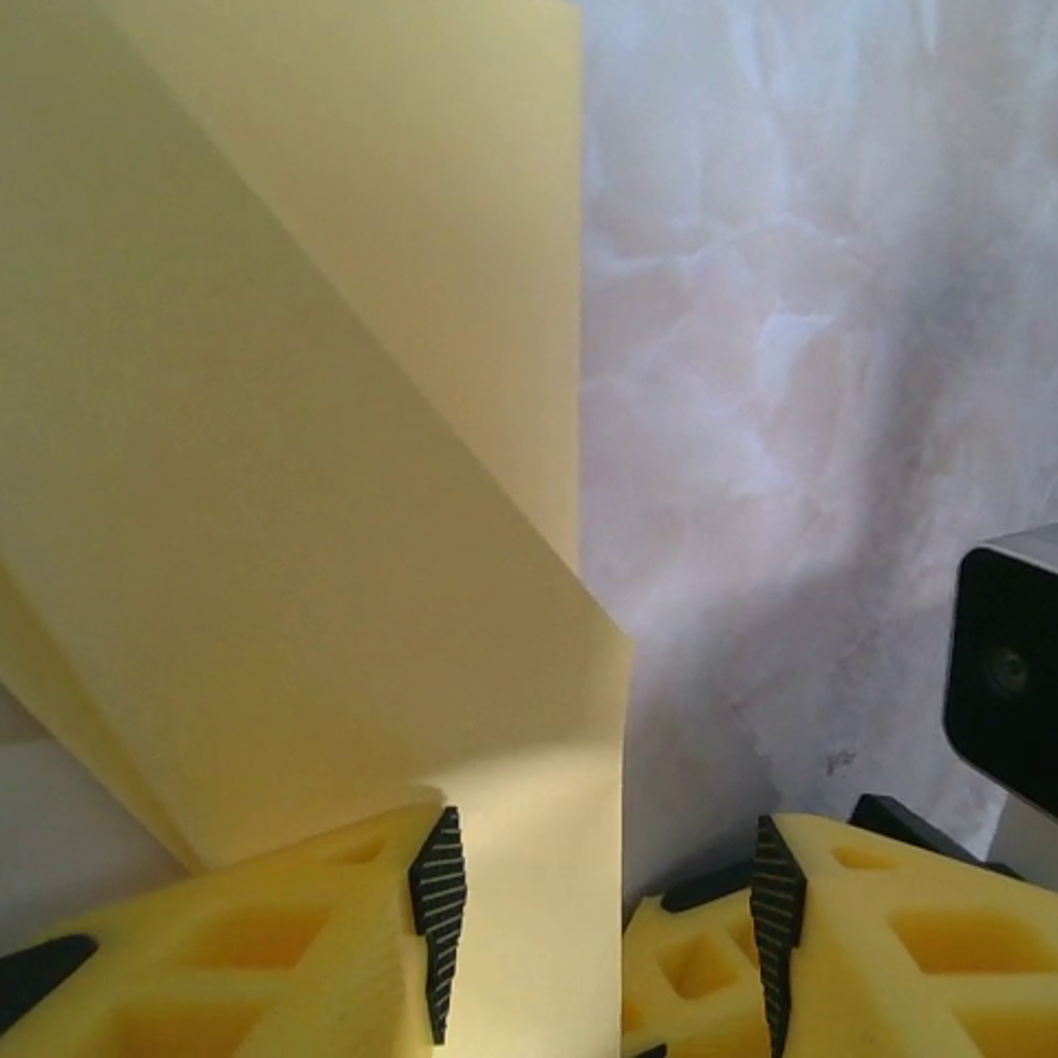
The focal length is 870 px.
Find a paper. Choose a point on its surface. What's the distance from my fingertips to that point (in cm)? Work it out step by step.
Where the fingertips would meet: at (610, 853), depth: about 9.4 cm
Paper: at (300, 605), depth: about 8.3 cm
Forward = object depth - fingertip depth = 8.3 - 9.4 = -1.1 cm
Right of the fingertips: about -3.0 cm
Down from the fingertips: about -2.8 cm
Total distance = sqrt(forward^2 + right^2 + down^2) = sqrt((-1.1)^2 + (-3.0)^2 + (-2.8)^2) = 4.2 cm
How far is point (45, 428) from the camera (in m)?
0.063
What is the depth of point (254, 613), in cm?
7.9
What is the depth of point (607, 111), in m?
0.096
